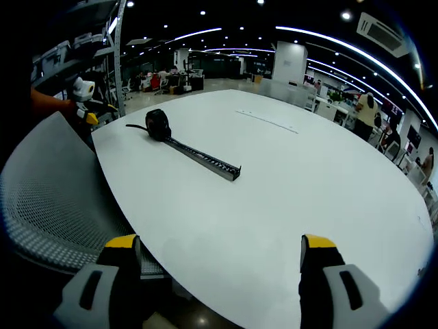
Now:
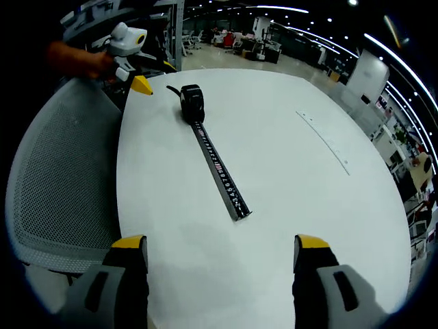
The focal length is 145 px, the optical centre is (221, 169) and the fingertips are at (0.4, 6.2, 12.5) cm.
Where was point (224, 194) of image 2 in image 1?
[212, 168]
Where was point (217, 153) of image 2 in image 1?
[194, 148]
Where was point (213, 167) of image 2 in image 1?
[195, 157]
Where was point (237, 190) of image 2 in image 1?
[223, 162]
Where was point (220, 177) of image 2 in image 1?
[205, 159]
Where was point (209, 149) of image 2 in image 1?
[186, 149]
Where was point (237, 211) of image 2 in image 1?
[230, 172]
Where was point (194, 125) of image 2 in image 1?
[166, 140]
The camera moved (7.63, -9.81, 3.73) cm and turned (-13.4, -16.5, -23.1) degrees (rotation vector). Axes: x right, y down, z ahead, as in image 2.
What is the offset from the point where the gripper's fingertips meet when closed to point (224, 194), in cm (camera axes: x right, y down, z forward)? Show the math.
Match in image 1: (212, 168)
Lens distortion: small
With the camera's turn undone = (212, 168) rotated by (13.4, 16.5, 23.1) degrees = (262, 139)
Shift in y = 139 − 194 = -55 px
Pixels from centre = 139 − 169 = -30 px
Depth = (focal length × move down − pixels from centre × move ahead) ÷ shift = (145 × (-9.81) − (-30) × 3.73) ÷ (-55) = (-1422.45 − (-111.9)) ÷ (-55) = -1310.55 ÷ (-55) = 23.8 cm
Right of the camera = (x − centre x) × depth ÷ focal length = (224 − 221) × 23.8 ÷ 145 = 0.5 cm
Down from the camera = (y − centre y) × depth ÷ focal length = (194 − 169) × 23.8 ÷ 145 = 4.1 cm
From the fingertips = (right, down, depth) − fingertips = (0.5, 4.1, 23.8) − (0.4, 6.2, 12.5) = (0.1, -2.1, 11.3) cm
Would closing now pinch that exact spot? no
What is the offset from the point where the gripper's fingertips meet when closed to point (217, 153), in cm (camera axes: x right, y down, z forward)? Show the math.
Match in image 1: (194, 148)
Lens distortion: small
With the camera's turn undone = (194, 148) rotated by (13.4, 16.5, 23.1) degrees = (253, 111)
Shift in y = 111 − 153 = -42 px
Pixels from centre = 111 − 169 = -58 px
Depth = (focal length × move down − pixels from centre × move ahead) ÷ shift = (145 × (-9.81) − (-58) × 3.73) ÷ (-42) = (-1422.45 − (-216.34)) ÷ (-42) = -1206.11 ÷ (-42) = 28.7 cm
Right of the camera ≈ -0.7 cm
Down from the camera ≈ -3.3 cm
From the fingertips = (right, down, depth) − fingertips = (-0.7, -3.3, 28.7) − (0.4, 6.2, 12.5) = (-1.1, -9.5, 16.2) cm
Would closing now pinch that exact spot? no
